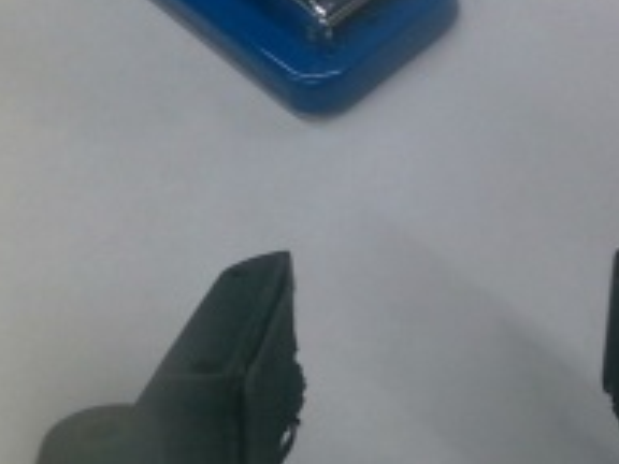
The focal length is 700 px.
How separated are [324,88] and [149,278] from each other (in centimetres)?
5.5

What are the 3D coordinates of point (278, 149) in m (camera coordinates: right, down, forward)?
(-0.006, -0.018, 0.158)

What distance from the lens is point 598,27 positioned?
15.7 centimetres

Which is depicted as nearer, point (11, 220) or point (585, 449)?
point (585, 449)

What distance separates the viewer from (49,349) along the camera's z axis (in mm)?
147

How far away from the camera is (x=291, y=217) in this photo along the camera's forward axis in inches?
5.91

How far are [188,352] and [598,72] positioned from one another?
4.64 inches

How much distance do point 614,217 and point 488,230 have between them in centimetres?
2.5

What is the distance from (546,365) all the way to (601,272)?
0.022m

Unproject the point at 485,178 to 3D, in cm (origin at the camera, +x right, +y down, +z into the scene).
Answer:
(3.7, -1.1, 14.5)

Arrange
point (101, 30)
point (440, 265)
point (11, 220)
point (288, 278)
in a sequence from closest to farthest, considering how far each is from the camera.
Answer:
point (288, 278)
point (440, 265)
point (11, 220)
point (101, 30)

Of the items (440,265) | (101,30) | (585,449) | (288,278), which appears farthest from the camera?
(101,30)

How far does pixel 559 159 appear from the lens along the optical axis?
0.471ft

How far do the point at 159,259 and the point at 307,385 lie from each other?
4.3cm

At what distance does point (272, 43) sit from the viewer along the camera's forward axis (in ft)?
0.519

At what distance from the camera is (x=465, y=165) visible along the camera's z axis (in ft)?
0.483

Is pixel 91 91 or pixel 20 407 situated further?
pixel 91 91

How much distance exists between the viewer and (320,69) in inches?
6.04

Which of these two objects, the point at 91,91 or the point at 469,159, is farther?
the point at 91,91

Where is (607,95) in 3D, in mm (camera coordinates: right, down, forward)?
(65, -30, 148)

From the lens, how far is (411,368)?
0.130 metres

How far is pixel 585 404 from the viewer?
4.74 inches

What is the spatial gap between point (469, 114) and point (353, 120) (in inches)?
1.02
